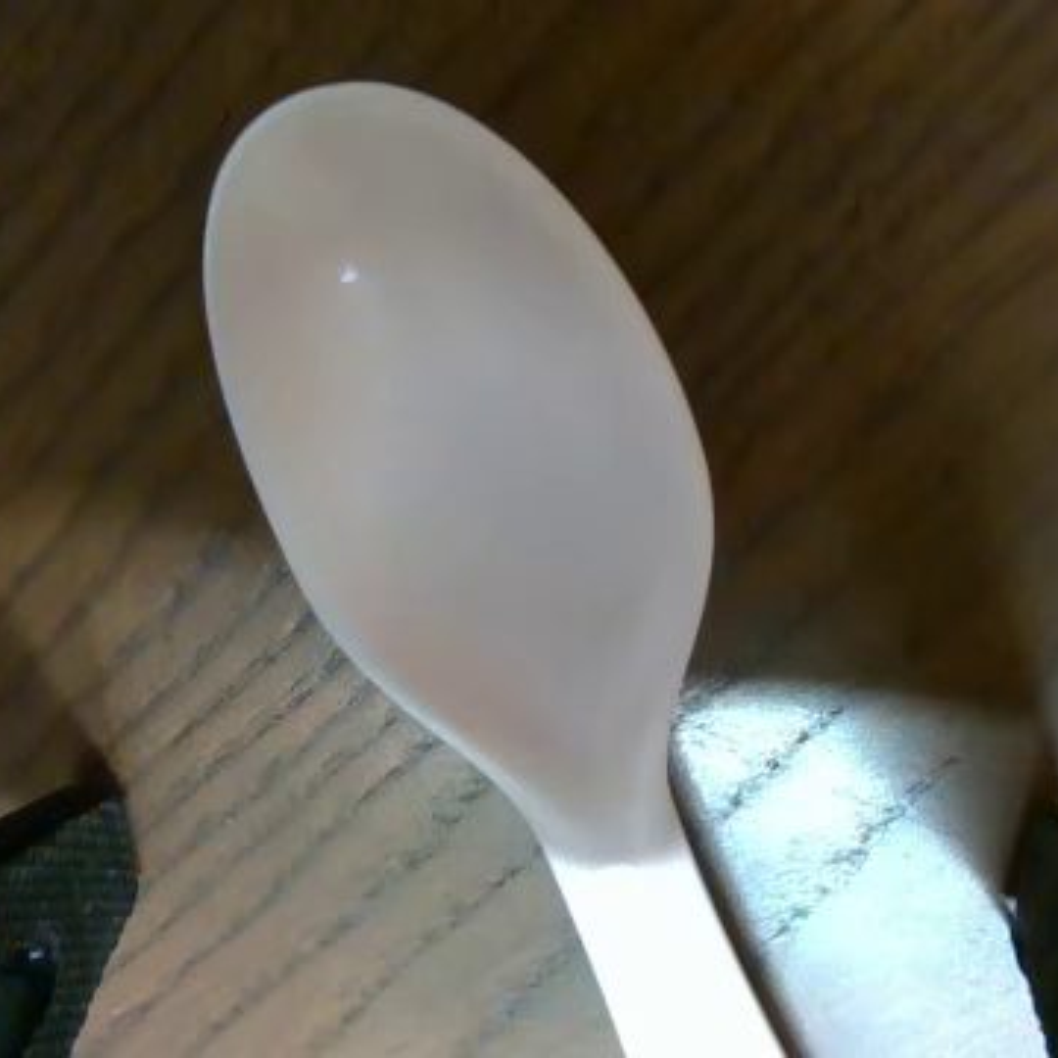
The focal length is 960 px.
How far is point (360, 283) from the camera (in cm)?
6.8
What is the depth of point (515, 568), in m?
0.077
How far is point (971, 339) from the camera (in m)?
0.073
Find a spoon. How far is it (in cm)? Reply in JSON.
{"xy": [465, 427], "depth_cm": 7.2}
